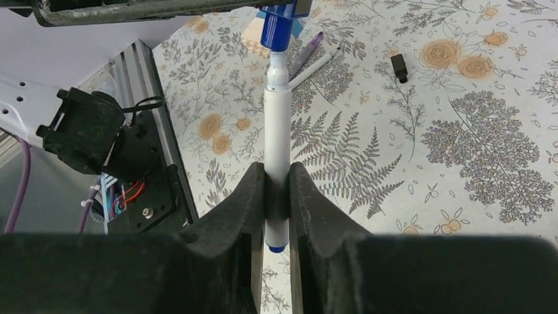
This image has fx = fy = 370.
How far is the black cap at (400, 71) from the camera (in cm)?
40.8
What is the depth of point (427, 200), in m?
0.329
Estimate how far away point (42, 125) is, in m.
0.386
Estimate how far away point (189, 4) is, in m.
0.106
